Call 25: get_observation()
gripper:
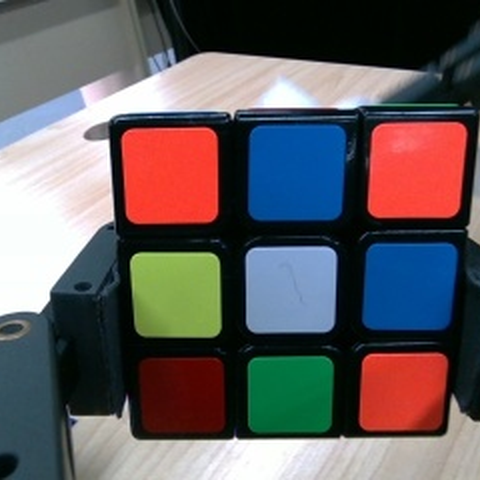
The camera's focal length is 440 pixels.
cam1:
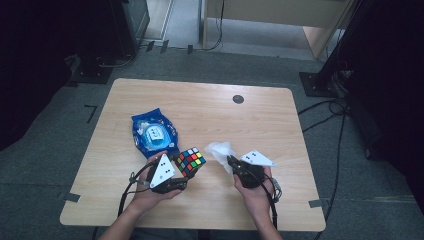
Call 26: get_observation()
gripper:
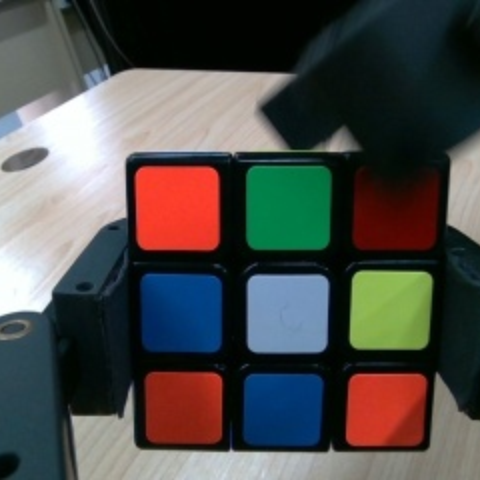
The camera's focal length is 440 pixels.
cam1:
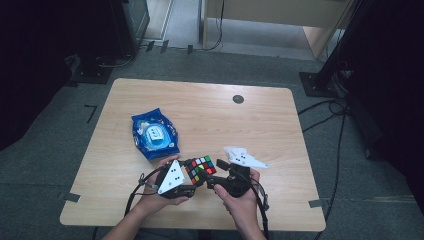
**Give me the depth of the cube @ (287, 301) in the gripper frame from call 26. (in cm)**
The depth is 8.1 cm.

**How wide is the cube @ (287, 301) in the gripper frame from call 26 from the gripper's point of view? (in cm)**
I'd say 5.7 cm.

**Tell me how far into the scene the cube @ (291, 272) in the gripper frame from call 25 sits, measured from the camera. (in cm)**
Depth: 7.6 cm.

